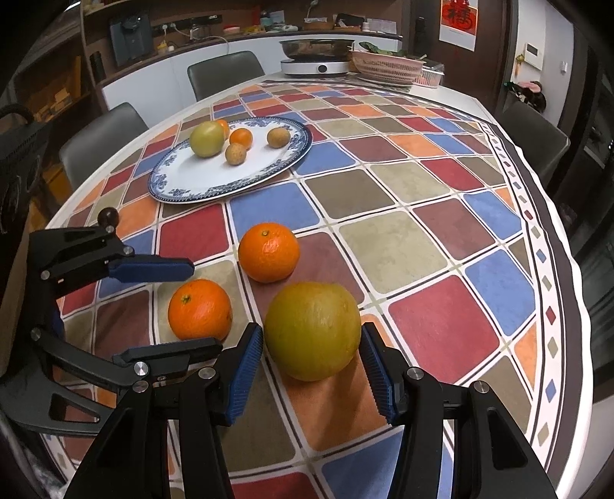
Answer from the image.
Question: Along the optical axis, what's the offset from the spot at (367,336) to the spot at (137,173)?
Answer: Approx. 18.5 centimeters

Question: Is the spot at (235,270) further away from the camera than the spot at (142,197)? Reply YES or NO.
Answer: NO

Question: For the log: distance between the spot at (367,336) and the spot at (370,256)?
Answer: Approx. 8.0 centimeters

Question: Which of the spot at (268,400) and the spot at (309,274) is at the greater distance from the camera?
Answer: The spot at (309,274)

